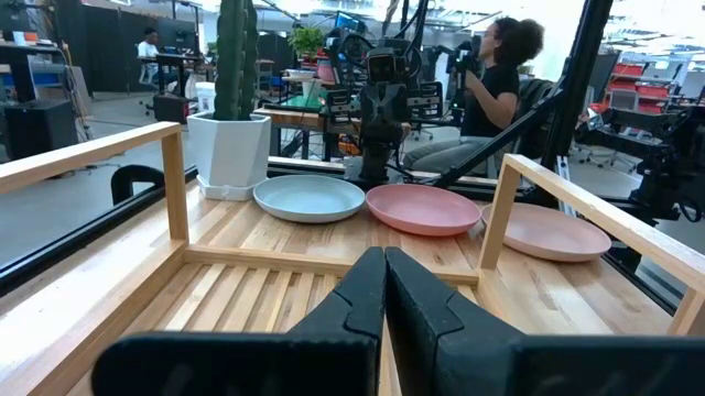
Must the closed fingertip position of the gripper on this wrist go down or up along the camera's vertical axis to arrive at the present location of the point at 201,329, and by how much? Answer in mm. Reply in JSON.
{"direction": "down", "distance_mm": 102}

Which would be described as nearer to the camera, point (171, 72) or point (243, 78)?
point (243, 78)

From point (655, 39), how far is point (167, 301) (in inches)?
192.81

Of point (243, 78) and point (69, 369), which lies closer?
point (69, 369)

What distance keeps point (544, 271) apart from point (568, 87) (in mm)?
379

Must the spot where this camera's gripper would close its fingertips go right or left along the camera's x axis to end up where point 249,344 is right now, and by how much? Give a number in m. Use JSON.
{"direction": "left", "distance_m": 0.020}

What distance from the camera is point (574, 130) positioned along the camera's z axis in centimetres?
69.4

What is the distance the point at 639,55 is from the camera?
3691 millimetres

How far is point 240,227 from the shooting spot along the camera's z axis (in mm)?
548

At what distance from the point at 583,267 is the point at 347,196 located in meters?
0.40

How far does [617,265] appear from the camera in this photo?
0.54 metres

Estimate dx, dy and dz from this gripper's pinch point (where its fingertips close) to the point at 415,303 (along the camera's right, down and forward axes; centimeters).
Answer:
(0.2, 0.1, -3.9)

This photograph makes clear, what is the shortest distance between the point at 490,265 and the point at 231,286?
0.32 m

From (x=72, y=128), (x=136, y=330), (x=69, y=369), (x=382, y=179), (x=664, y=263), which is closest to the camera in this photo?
(x=664, y=263)

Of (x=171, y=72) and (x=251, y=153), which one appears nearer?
(x=251, y=153)

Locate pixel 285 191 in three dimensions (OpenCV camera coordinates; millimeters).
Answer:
(-131, -17, 678)

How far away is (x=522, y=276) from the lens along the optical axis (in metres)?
0.48

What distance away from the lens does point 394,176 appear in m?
0.79

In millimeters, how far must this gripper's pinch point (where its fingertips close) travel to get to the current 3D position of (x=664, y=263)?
196

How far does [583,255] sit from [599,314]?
12.3 cm

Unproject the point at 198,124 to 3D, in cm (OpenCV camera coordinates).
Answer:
(-26.2, -12.8, 59.7)

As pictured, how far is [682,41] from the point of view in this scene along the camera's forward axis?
350.0 cm

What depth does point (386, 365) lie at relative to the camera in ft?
1.02

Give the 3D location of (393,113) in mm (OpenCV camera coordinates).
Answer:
(62, -139, 570)

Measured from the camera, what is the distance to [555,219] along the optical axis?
2.154 ft

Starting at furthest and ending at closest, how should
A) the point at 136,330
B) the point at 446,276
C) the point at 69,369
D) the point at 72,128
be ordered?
the point at 72,128, the point at 446,276, the point at 136,330, the point at 69,369

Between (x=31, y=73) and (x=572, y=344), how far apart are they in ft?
15.29
